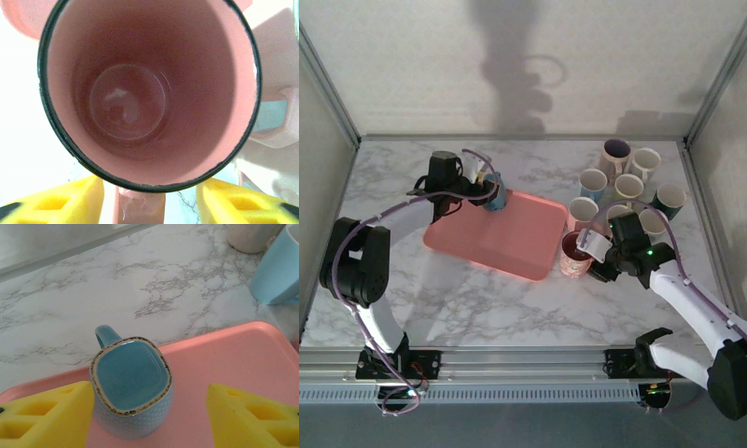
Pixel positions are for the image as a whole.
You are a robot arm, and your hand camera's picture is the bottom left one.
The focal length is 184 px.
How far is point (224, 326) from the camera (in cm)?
27.7
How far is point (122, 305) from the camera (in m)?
0.278
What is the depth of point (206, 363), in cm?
24.1
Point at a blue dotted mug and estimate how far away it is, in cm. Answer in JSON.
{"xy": [131, 387], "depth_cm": 11.6}
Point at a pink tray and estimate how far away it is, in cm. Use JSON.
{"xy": [219, 359], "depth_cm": 24.5}
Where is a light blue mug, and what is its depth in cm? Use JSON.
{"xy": [280, 270], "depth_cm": 24.9}
